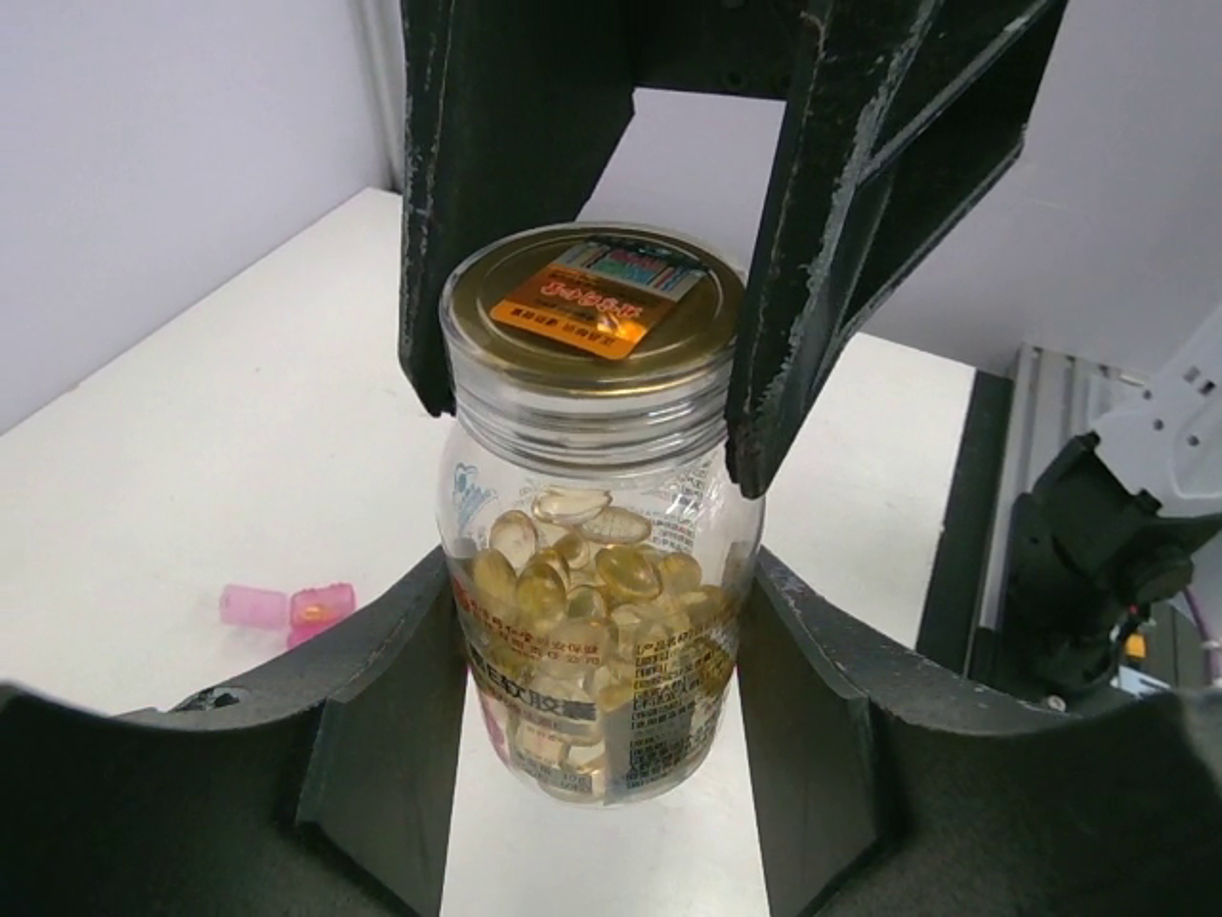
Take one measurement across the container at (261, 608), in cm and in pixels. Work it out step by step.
Actual size: about 4.4 cm
Edge pixels: (221, 603), (289, 612)
Size in the image = sqrt((289 - 221)^2 + (612 - 603)^2) = 69 px
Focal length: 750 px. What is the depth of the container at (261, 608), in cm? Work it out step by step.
Depth = focal length * actual size / size in the image = 750 * 4.4 / 69 = 47.8 cm
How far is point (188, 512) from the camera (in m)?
0.550
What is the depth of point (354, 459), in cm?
59.2
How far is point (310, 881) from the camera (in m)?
0.071
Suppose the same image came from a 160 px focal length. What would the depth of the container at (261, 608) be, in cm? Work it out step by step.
Depth = focal length * actual size / size in the image = 160 * 4.4 / 69 = 10.2 cm
